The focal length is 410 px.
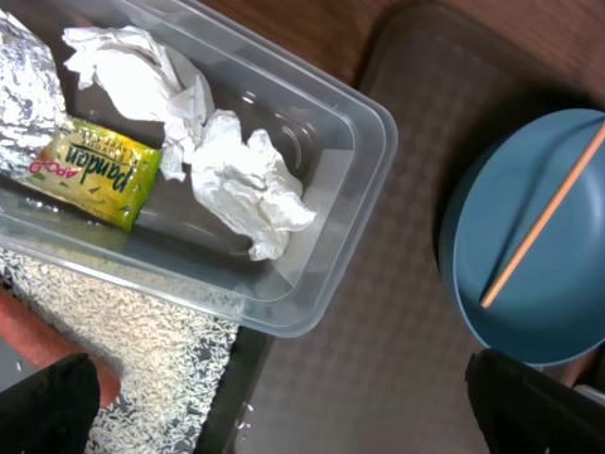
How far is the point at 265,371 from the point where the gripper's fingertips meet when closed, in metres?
0.242

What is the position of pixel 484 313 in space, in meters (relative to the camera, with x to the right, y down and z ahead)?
(0.158, 0.075, 0.364)

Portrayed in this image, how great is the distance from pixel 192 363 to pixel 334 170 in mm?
177

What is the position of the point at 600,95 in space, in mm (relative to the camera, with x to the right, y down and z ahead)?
(265, -117, 376)

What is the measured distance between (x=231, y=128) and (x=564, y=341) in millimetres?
329

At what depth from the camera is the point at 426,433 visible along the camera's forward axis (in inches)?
15.00

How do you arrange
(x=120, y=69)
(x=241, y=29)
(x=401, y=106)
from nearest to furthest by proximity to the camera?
(x=241, y=29), (x=120, y=69), (x=401, y=106)

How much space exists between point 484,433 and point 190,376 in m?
0.255

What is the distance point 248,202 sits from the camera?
0.266 m

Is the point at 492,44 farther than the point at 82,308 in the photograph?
Yes

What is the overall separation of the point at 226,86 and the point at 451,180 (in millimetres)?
196

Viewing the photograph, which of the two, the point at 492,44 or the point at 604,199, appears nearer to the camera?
the point at 492,44

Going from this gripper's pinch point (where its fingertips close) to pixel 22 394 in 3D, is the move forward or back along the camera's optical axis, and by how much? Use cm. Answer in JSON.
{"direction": "back", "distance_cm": 2.6}

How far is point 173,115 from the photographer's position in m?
0.232

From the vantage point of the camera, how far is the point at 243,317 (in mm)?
210

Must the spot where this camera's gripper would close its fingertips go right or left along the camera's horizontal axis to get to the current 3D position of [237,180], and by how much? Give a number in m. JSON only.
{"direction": "left", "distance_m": 0.036}

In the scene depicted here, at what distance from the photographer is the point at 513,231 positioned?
0.366 meters

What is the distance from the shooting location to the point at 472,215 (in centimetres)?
35.0

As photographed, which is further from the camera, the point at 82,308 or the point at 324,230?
the point at 82,308

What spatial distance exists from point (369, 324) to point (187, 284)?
181mm

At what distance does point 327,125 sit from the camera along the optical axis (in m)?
0.259

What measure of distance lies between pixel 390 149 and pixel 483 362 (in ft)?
0.462

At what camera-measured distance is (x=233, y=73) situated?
0.799 ft

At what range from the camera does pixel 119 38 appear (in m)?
0.220

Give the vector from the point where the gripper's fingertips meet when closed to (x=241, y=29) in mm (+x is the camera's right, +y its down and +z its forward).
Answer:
(-22, -123, 89)

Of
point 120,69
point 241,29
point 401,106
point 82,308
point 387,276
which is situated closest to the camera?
point 241,29

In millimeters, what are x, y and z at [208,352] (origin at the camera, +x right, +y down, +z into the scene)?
(-71, 95, 306)
